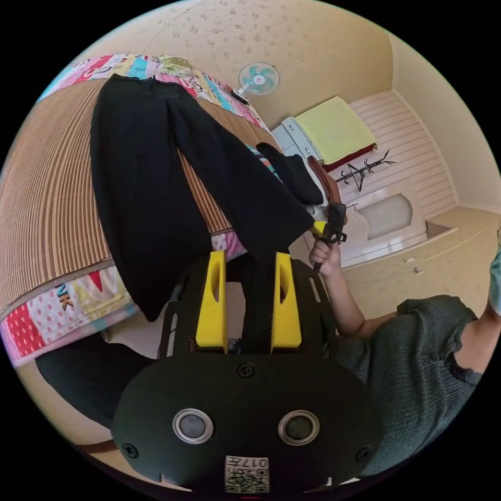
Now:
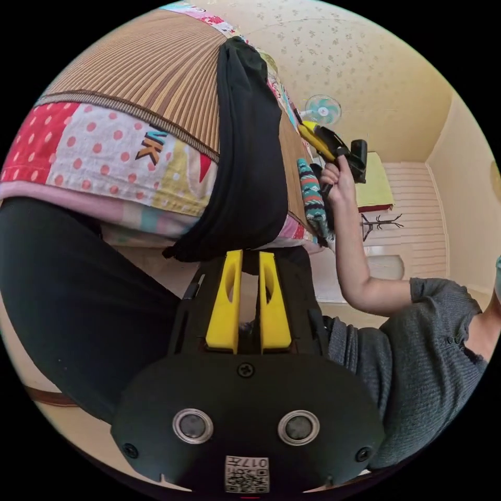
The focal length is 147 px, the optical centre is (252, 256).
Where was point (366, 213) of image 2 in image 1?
[352, 162]
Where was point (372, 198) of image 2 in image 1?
[353, 144]
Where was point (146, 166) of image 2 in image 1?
[70, 310]
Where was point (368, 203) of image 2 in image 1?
[350, 150]
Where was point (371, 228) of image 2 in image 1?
[363, 174]
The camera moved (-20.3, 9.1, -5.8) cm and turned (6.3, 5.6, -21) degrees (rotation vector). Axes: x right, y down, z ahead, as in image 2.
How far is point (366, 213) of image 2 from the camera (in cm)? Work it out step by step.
In image 1: (352, 162)
Lens distortion: too large to triangulate
Depth by eye ≈ 214.7 cm
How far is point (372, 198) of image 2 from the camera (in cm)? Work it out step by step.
In image 1: (353, 144)
Lens distortion: too large to triangulate
Depth by eye ≈ 188.8 cm
